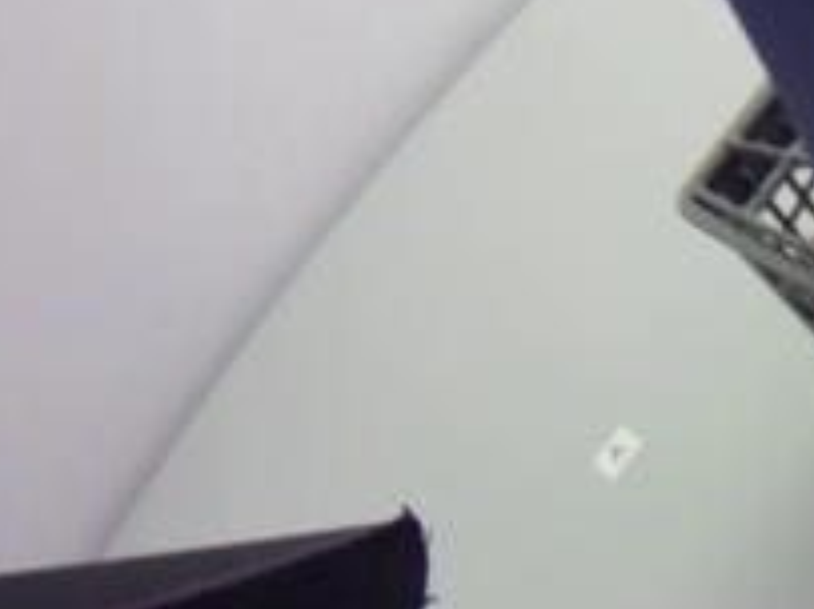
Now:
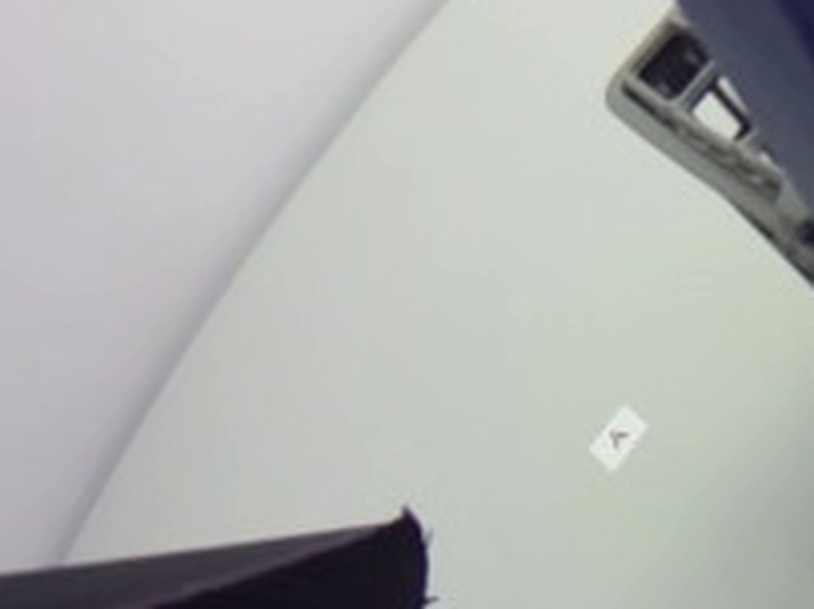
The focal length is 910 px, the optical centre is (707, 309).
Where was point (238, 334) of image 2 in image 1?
[272, 361]
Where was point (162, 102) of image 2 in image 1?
[207, 143]
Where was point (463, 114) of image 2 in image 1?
[487, 168]
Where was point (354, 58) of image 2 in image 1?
[386, 111]
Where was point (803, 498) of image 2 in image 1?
[770, 500]
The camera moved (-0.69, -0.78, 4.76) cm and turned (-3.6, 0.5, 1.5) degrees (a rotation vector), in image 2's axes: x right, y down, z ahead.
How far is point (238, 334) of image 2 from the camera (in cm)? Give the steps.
Match in image 1: (272, 361)
Lens distortion: too large to triangulate
Estimated depth ≈ 48.4 cm
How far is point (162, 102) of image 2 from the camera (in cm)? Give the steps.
Match in image 1: (207, 143)
Lens distortion: too large to triangulate
Estimated depth ≈ 47.8 cm
